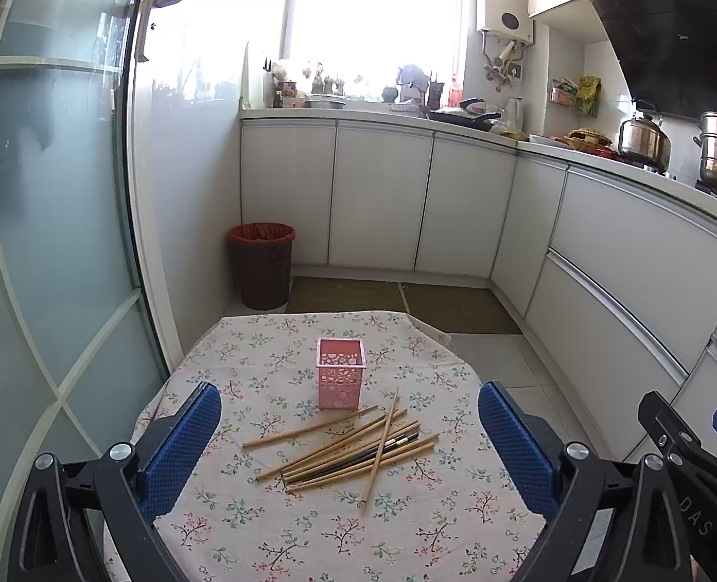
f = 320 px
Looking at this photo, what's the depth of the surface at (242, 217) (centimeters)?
Roughly 133.3 centimeters
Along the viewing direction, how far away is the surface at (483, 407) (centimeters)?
Roughly 10.7 centimeters
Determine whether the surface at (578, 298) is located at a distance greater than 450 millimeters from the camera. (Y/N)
Y
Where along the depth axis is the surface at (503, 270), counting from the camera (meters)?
Roughly 1.396 meters
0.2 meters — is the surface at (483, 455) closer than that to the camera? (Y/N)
N
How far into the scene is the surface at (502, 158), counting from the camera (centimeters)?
Roughly 123.0 centimeters
